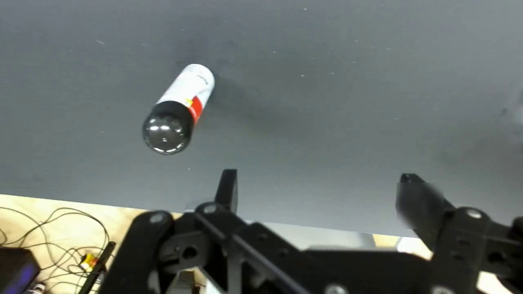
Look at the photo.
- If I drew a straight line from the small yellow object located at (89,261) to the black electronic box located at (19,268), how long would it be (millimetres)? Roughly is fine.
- Somewhere around 434 millimetres.
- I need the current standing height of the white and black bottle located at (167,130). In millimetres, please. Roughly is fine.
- It's 191 millimetres tall.
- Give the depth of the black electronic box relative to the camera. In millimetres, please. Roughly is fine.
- I'd estimate 2001 millimetres.
